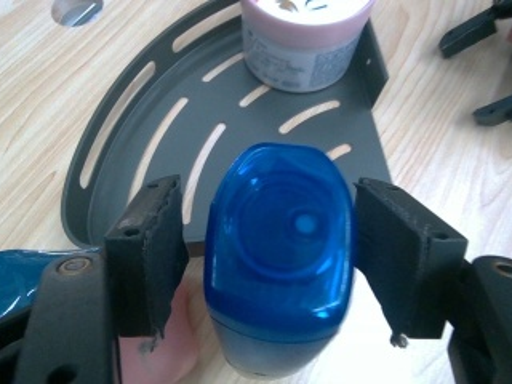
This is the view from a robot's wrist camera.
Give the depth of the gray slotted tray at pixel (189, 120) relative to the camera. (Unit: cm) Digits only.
27.9
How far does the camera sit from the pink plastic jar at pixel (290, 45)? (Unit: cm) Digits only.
23.7
